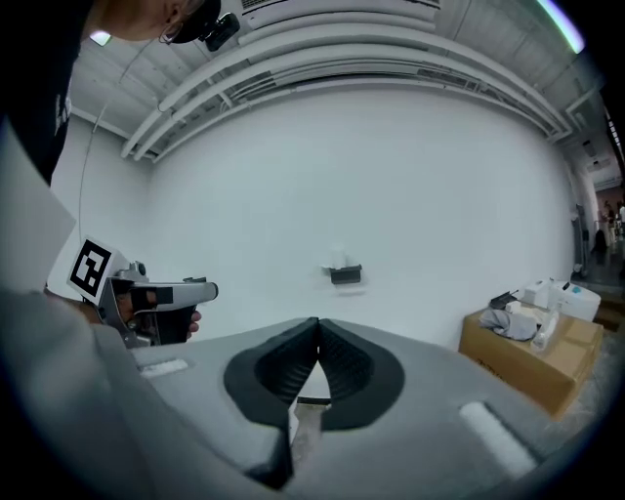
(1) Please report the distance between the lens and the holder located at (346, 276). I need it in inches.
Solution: Approximately 31.3 in
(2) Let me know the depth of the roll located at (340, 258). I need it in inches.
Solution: Approximately 30.6 in
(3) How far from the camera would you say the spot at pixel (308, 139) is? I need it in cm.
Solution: Approximately 90.4 cm
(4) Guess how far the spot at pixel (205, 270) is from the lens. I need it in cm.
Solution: Approximately 100.9 cm
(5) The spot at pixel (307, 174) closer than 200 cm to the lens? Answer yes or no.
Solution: Yes
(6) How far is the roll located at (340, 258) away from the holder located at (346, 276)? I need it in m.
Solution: Approximately 0.113 m
